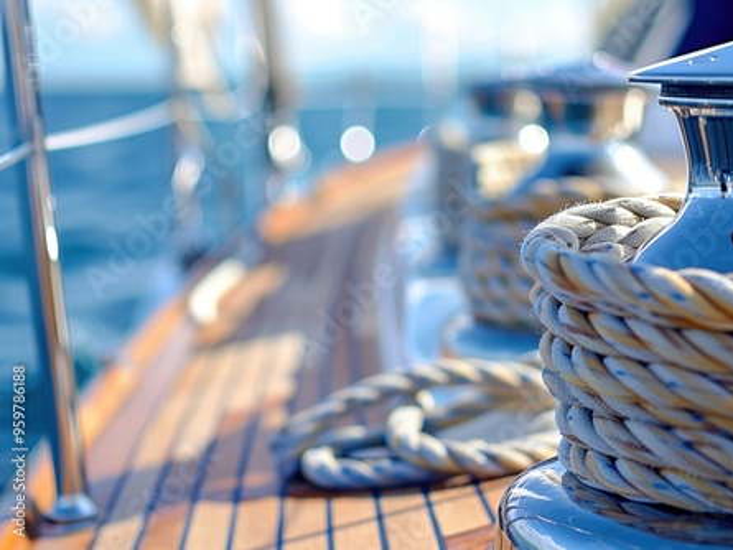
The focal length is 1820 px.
From the lens, the spot at <410, 396> is about 1.51m away.
The coiled rope @ <417, 428> appears at a camera distance of 1.46m.
Of the two, the spot at <150, 471> and the spot at <605, 336>, the one nearest the camera is the spot at <605, 336>.
The range from the camera to the spot at <687, 343> is 1.18m.
